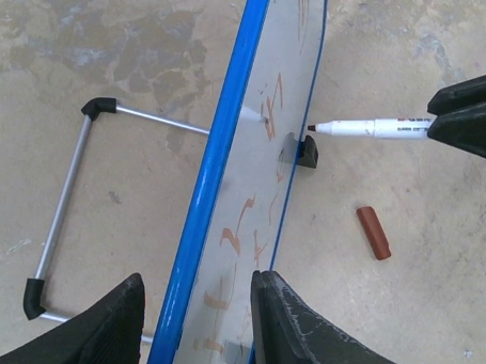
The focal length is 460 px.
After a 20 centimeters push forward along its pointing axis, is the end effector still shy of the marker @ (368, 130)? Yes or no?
no
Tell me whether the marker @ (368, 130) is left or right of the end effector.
Easy: right.
